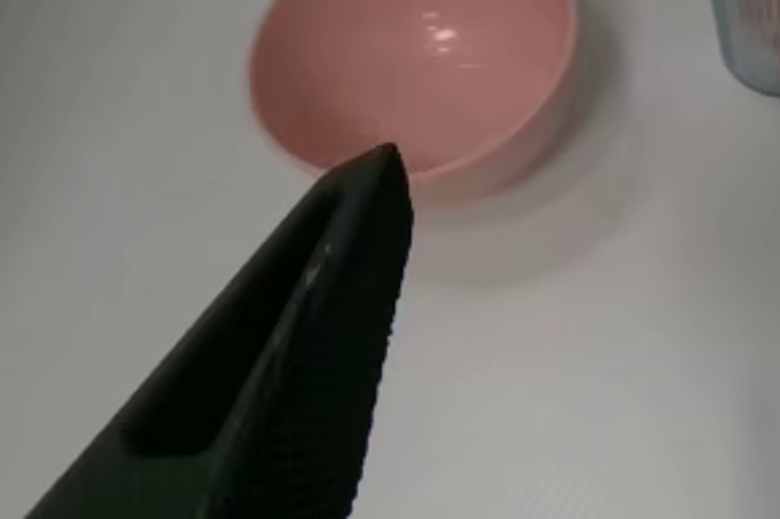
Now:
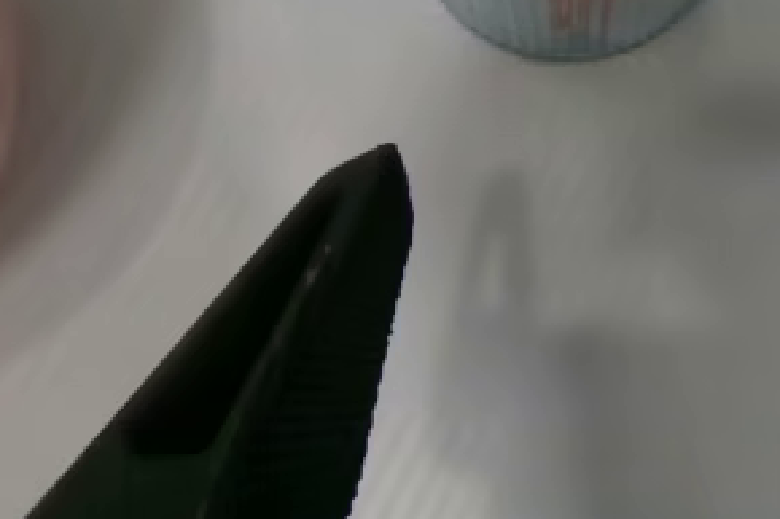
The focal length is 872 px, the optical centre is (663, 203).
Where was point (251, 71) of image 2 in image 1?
[646, 105]
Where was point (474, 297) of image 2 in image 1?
[739, 200]
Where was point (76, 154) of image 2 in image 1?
[572, 135]
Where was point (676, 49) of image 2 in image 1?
out of view
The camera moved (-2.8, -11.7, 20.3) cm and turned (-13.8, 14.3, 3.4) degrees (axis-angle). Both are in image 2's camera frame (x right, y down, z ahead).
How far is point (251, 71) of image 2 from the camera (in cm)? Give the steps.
Match in image 1: (646, 105)
Lens distortion: small
Corrected for the turn = (646, 105) rotated by (13.8, -14.3, -3.4) degrees = (400, -119)
Disparity in y = -119 − 71 = -190 px
Pixels from centre = -119 − 203 = -322 px
Depth = (focal length × move down − pixels from centre × move ahead) / disparity = (872 × (-11.7) − (-322) × 20.3) / (-190) = (-10202.4 − (-6536.6)) / (-190) = -3665.8 / (-190) = 19.3 cm
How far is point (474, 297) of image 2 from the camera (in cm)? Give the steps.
Match in image 1: (739, 200)
Lens distortion: small
Corrected for the turn = (739, 200) rotated by (13.8, -14.3, -3.4) degrees = (511, -15)
Disparity in y = -15 − 297 = -312 px
Pixels from centre = -15 − 203 = -218 px
Depth = (focal length × move down − pixels from centre × move ahead) / disparity = (872 × (-11.7) − (-218) × 20.3) / (-312) = (-10202.4 − (-4425.4)) / (-312) = -5777 / (-312) = 18.5 cm
